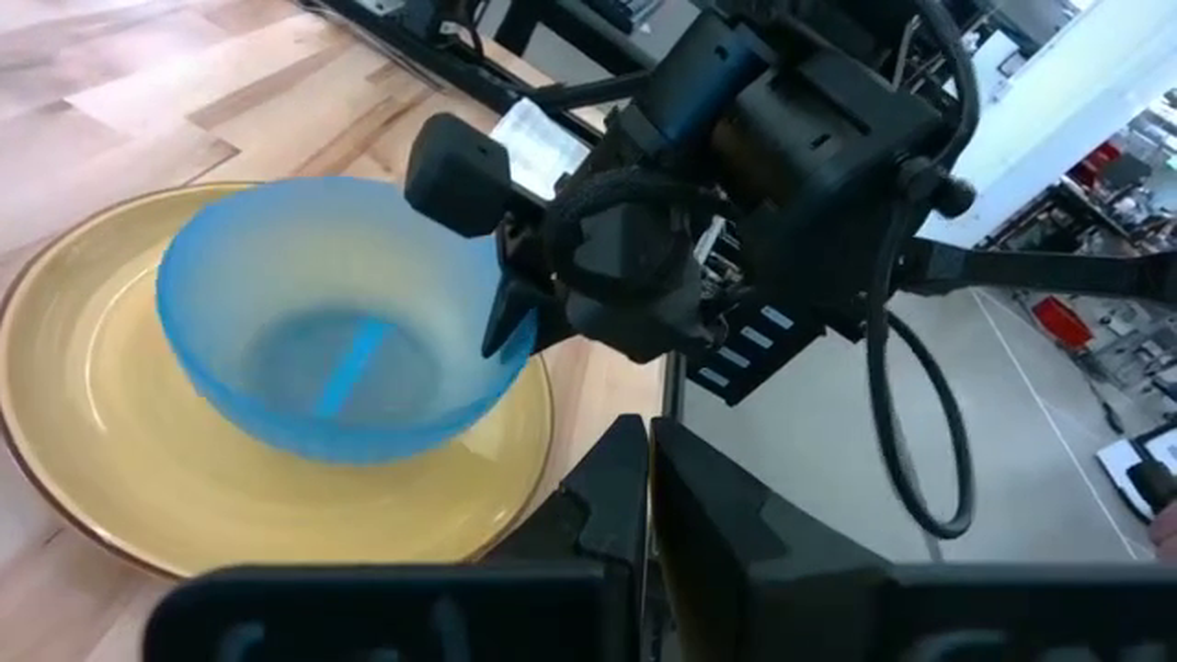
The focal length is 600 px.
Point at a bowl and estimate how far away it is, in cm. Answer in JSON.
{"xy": [322, 341], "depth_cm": 36.2}
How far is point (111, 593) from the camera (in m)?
0.241
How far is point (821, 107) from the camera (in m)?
0.196
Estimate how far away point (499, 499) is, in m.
0.343
